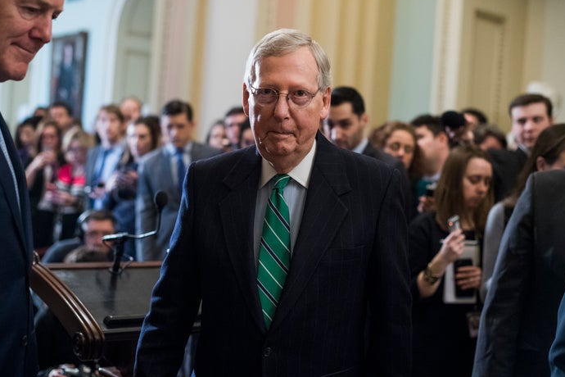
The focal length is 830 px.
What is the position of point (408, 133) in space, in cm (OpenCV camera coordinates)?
(75, -33, 497)

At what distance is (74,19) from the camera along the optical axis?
13.4m

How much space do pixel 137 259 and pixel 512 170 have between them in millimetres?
2490

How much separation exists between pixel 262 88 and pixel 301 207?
0.32m

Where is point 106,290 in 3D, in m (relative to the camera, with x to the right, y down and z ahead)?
(-0.57, 0.33, 2.69)

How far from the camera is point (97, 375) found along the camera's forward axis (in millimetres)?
2563

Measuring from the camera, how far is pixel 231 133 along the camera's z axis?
19.9ft

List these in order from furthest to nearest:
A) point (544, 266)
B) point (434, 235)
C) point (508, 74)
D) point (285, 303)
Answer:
point (508, 74) → point (434, 235) → point (544, 266) → point (285, 303)

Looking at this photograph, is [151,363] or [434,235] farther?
[434,235]

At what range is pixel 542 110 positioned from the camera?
469cm

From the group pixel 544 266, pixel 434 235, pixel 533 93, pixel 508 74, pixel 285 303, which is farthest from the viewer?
pixel 508 74

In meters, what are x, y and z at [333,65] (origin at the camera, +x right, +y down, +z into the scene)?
(0.47, -1.14, 7.69)

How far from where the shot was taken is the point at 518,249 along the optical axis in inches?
103

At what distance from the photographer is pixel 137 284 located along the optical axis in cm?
281

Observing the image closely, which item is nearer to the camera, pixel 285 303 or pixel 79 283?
pixel 285 303

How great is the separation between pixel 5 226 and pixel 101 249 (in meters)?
2.87

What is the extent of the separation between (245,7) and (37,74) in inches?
279

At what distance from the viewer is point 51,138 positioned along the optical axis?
25.0 ft

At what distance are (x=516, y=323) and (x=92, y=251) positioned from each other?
2.66m

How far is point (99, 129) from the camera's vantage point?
24.7 ft

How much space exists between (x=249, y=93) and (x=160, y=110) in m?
6.94

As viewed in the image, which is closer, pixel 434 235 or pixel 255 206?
pixel 255 206

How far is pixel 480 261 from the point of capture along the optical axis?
12.6 ft
